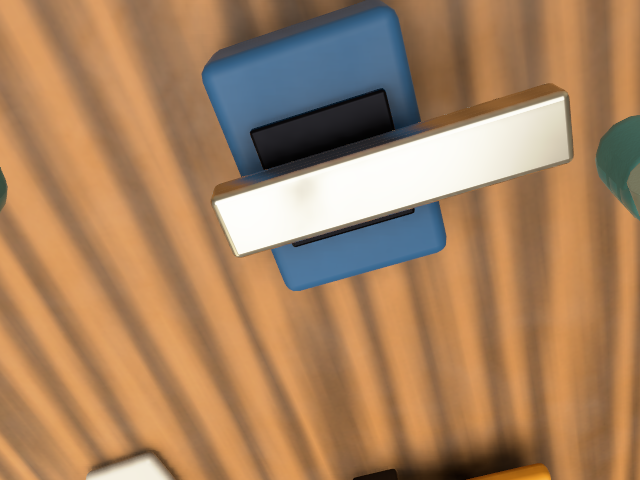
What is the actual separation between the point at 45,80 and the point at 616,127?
0.975 feet

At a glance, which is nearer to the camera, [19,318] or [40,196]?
[40,196]

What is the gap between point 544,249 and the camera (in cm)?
37.1

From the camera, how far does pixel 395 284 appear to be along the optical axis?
380 millimetres

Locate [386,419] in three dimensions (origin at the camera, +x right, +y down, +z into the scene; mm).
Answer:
(55, 148, 444)

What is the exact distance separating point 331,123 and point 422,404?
268mm

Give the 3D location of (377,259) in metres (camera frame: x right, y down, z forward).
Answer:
(0.033, 0.011, 0.311)

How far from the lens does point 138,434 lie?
44.1 cm

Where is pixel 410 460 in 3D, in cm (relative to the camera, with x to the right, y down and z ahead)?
(7.9, 19.2, 46.9)

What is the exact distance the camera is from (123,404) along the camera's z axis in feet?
1.393

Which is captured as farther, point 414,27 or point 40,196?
point 40,196

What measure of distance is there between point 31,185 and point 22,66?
73 mm

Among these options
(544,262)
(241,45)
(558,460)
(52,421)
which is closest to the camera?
(241,45)

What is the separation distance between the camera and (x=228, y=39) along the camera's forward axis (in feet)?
0.978

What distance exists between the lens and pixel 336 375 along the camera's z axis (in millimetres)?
419

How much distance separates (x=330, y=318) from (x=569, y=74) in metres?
0.220

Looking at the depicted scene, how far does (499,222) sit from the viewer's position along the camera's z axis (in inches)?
14.16

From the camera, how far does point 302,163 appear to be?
25.5cm

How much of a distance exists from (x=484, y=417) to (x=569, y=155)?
0.273m

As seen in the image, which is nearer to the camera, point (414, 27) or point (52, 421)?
point (414, 27)

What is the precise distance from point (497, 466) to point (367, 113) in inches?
14.30

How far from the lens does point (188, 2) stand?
0.288 metres

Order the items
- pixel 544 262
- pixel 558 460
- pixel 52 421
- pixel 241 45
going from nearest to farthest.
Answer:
pixel 241 45
pixel 544 262
pixel 52 421
pixel 558 460
